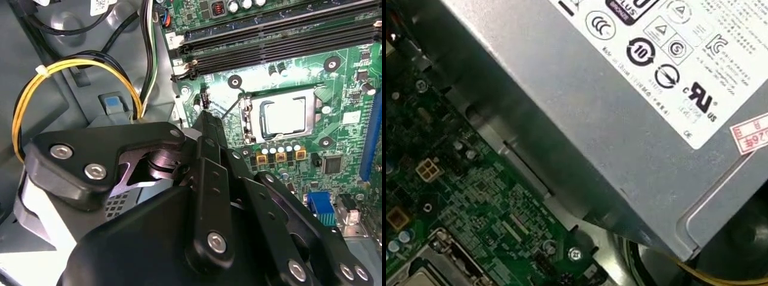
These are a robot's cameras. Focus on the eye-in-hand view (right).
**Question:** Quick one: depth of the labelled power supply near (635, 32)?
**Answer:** approximately 9.3 cm

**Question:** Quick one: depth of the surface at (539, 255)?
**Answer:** approximately 21.3 cm

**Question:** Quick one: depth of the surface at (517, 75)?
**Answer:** approximately 8.7 cm

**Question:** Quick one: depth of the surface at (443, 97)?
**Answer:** approximately 22.2 cm

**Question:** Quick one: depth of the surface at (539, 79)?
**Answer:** approximately 8.8 cm

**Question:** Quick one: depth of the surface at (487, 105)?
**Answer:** approximately 16.9 cm

